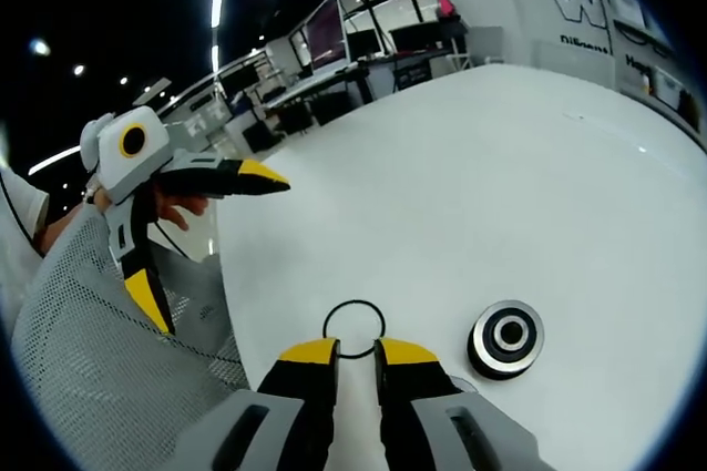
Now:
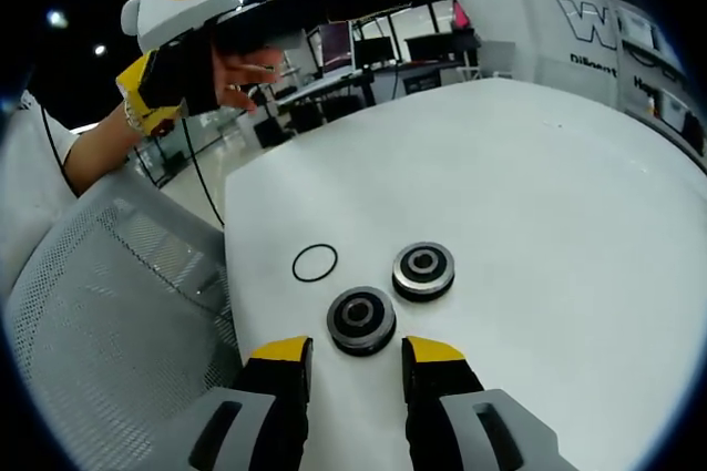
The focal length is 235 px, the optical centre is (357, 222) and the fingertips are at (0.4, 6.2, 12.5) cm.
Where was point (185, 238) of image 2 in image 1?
[168, 286]
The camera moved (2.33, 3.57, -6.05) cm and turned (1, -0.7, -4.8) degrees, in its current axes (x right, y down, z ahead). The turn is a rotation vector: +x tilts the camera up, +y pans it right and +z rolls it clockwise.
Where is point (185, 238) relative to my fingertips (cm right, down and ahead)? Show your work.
In image 1: (168, 286)
Lens distortion: too large to triangulate
Estimated depth ≈ 24.2 cm
Right of the camera ≈ -22.0 cm
Down from the camera ≈ 2.1 cm
Offset = (right, down, depth) − fingertips = (-22.0, 2.1, 24.2) − (0.4, 6.2, 12.5) = (-22.4, -4.1, 11.7) cm
Would the fingertips close on that exact spot? no
